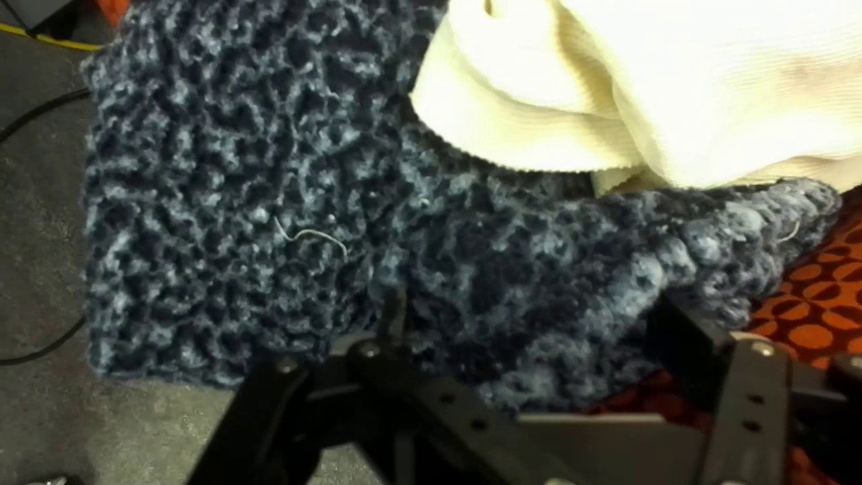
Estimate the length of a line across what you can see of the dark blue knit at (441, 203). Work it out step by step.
Actual size ≈ 28.3 cm
Endpoints: (85, 172), (822, 238)
Size in pixels = √((822 - 85)² + (238 - 172)²) = 740 px
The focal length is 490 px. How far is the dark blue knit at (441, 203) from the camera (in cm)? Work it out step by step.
Depth = focal length × actual size / size in pixels = 490 × 28.3 / 740 = 18.7 cm
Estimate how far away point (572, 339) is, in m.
0.14
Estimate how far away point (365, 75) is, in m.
0.17
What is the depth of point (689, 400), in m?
0.13
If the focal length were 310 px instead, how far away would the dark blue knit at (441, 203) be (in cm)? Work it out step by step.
Depth = focal length × actual size / size in pixels = 310 × 28.3 / 740 = 11.9 cm
